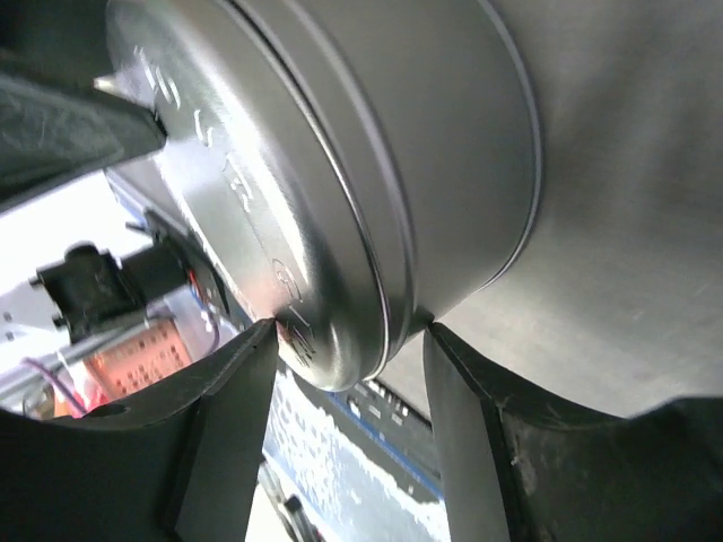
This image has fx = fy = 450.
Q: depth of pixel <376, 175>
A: 9.5 centimetres
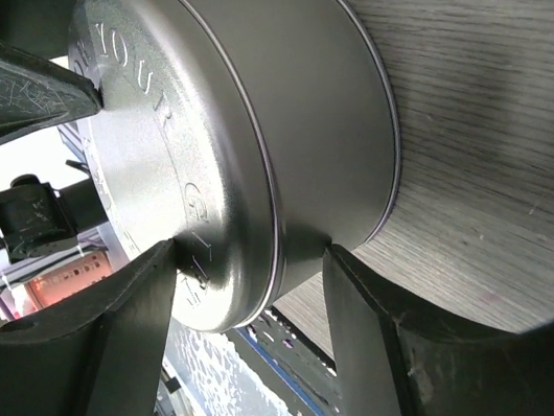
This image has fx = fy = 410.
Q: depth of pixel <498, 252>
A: 13.1 centimetres
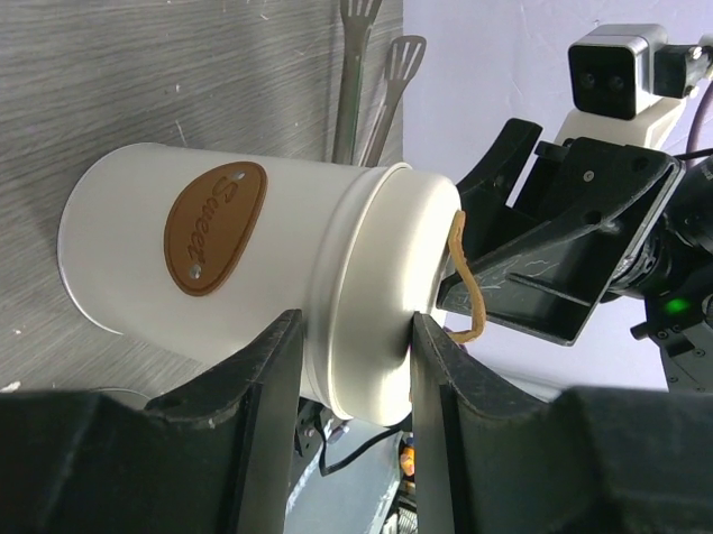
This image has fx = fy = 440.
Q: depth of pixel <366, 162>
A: 46.1 centimetres
